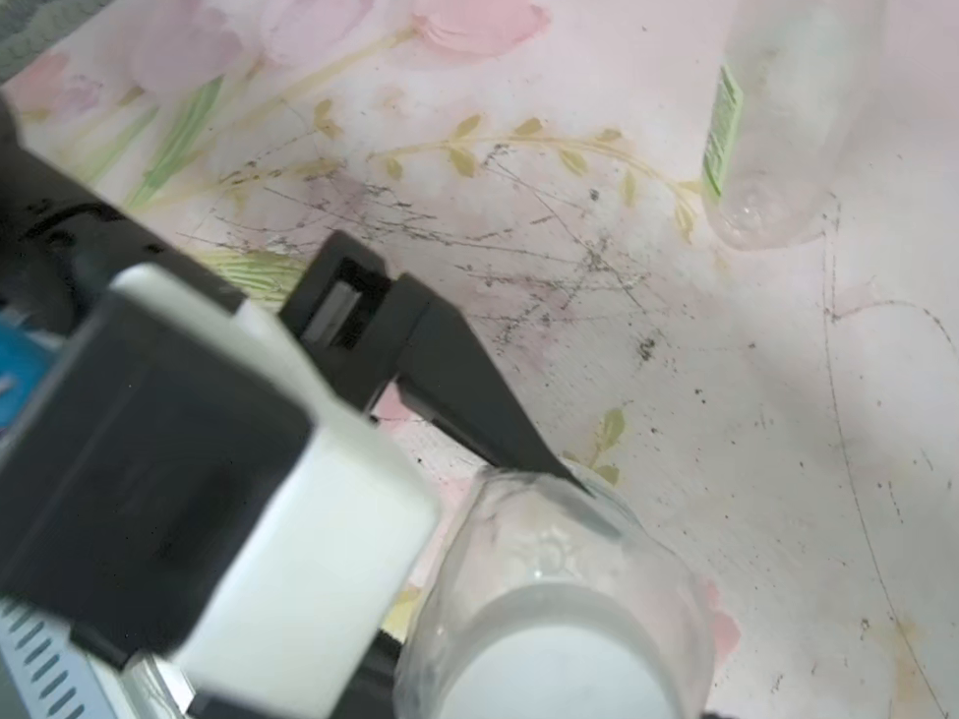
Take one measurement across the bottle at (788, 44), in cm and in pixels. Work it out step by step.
Real size ≈ 6.7 cm
Edges: (730, 30), (877, 66)
Apparent size = √((877 − 730)² + (66 − 30)²) = 151 px
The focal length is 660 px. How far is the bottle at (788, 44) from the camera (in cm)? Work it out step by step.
Depth = focal length × real size ÷ apparent size = 660 × 6.7 ÷ 151 = 29.3 cm
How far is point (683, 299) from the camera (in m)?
0.415
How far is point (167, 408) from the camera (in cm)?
6.7
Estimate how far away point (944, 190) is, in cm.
41.8
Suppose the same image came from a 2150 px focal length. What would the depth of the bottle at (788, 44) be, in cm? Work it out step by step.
Depth = focal length × real size ÷ apparent size = 2150 × 6.7 ÷ 151 = 95.4 cm
